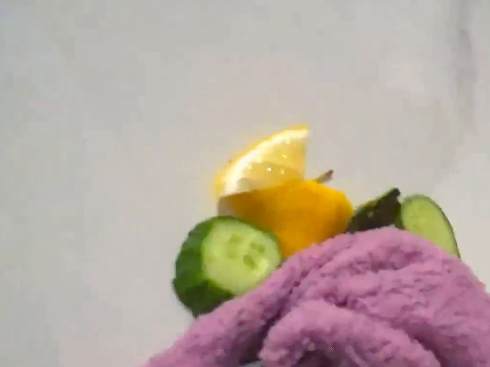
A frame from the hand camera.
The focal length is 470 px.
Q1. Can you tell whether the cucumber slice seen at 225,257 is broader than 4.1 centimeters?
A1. No

